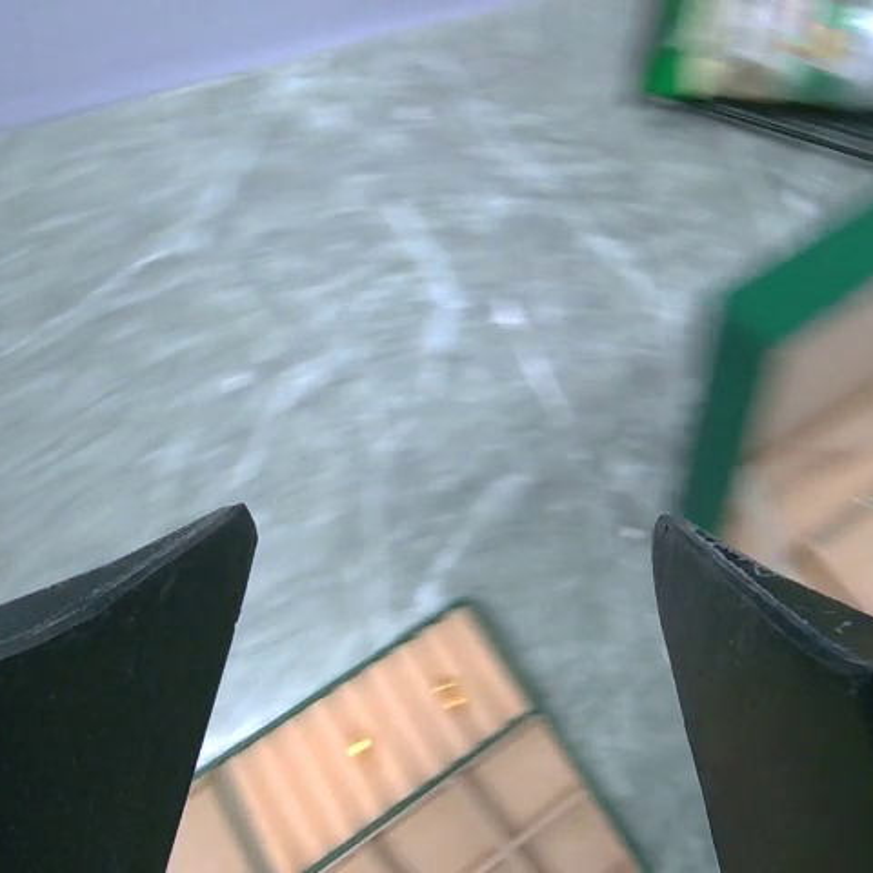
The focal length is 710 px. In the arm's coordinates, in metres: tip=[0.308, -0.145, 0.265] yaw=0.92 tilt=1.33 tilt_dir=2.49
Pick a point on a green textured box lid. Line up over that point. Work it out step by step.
Green textured box lid: at (841, 264)
Spot straight below the gripper: (456, 675)
Error right in the picture: about 0.117 m
Error up in the picture: about 0.097 m
Picture right, in the arm's axes = (cos(yaw), sin(yaw)) = (cos(0.92), sin(0.92)) = (0.606, 0.796)
Picture up, in the arm's axes = (-sin(yaw), cos(yaw)) = (-0.796, 0.606)
Move = error right * picture right + error up * picture up = 0.117 * (0.606, 0.796) + 0.097 * (-0.796, 0.606) = (-0.006, 0.152) m
New position = tip + move = (0.308, -0.145) + (-0.006, 0.152) = (0.302, 0.007) m
Distance to move = sqrt((-0.006)^2 + 0.152^2) = 0.152 m
Lined up before the move (within 0.02 m)? 0.152 >= 0.02, so no
